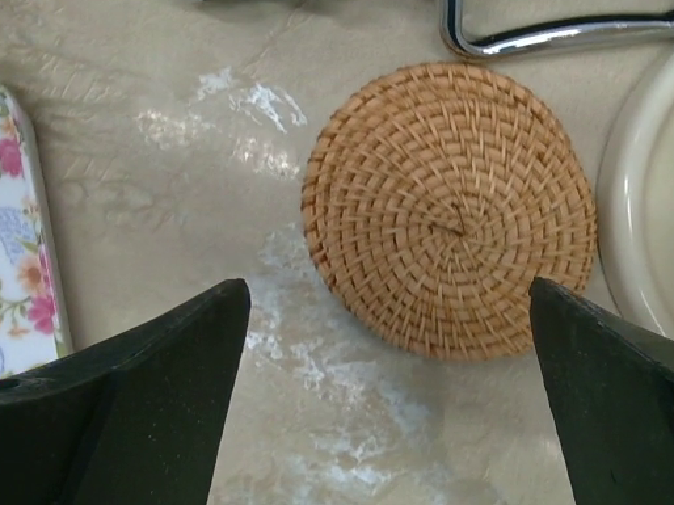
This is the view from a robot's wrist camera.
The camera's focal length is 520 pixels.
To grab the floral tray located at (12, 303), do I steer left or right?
left
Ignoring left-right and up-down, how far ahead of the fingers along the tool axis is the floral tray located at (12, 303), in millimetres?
27mm
